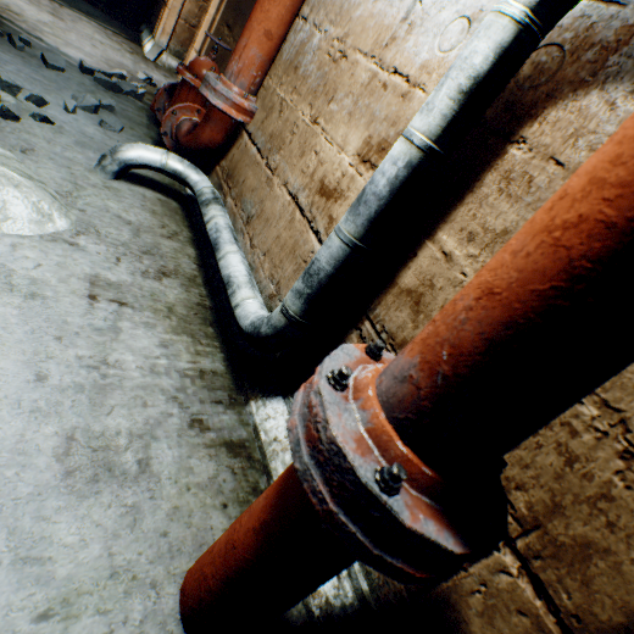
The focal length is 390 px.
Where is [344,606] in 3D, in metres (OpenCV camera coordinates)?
(0.07, 0.79, 1.11)

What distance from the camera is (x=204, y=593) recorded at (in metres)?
0.90

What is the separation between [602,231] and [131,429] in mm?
1268

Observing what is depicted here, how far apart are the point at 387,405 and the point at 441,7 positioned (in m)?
1.38

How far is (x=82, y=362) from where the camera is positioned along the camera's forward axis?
1.28m

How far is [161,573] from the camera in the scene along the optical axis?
1.00 m

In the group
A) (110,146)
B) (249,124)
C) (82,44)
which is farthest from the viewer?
(82,44)

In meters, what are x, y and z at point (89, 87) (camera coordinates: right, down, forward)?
(-1.85, -1.87, 3.05)

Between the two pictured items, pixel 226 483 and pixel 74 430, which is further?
pixel 226 483

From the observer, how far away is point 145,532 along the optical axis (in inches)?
41.1

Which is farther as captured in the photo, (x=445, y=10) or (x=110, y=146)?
(x=110, y=146)

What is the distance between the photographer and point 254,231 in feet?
6.49

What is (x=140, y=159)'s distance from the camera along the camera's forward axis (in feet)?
7.12

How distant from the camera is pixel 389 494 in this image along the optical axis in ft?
1.73

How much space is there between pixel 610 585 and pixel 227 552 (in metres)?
0.73

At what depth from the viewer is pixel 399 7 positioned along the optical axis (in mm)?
1433

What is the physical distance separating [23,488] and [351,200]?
1.29 meters

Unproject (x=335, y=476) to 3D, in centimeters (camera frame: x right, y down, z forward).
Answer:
(3, 22, 57)

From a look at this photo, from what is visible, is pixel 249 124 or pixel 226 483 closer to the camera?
pixel 226 483

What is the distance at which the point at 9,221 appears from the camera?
4.91ft

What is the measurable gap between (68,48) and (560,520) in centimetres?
482

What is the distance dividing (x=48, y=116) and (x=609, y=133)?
286 centimetres

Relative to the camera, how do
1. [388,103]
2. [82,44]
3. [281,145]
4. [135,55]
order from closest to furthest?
[388,103], [281,145], [82,44], [135,55]
